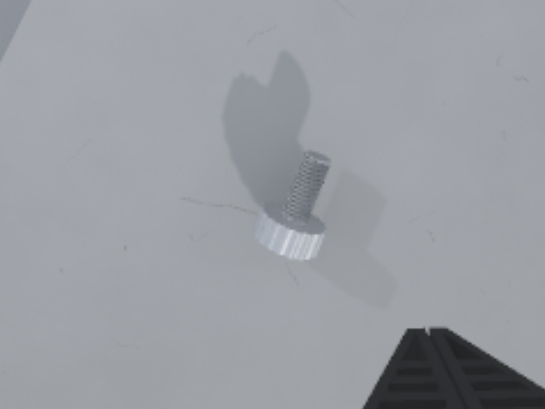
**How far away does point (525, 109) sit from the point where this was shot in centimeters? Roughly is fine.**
That's 28 centimeters.

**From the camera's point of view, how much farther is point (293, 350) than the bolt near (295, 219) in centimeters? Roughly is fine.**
Roughly 4 centimeters farther from the camera.

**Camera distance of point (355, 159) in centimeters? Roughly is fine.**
Around 29 centimeters.

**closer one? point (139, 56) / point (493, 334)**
Point (139, 56) is the nearer one.

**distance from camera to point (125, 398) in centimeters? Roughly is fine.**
33 centimeters from the camera.

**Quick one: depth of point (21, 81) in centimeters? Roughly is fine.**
Depth: 28 centimeters.

